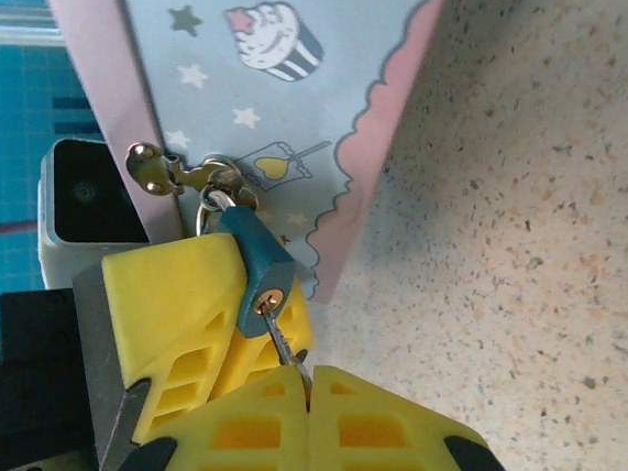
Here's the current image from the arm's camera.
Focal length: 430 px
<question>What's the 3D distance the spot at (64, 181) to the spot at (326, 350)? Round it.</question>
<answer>25 cm.</answer>
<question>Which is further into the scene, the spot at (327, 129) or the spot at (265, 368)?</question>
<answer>The spot at (265, 368).</answer>
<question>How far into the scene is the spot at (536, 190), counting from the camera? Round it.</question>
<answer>13 cm.</answer>
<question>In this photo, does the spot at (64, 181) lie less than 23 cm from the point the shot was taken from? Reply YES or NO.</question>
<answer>YES.</answer>
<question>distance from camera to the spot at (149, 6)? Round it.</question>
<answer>8 cm.</answer>
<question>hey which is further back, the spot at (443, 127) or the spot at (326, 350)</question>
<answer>The spot at (326, 350).</answer>
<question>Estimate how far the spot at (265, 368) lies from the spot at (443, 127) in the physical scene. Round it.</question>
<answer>12 cm.</answer>
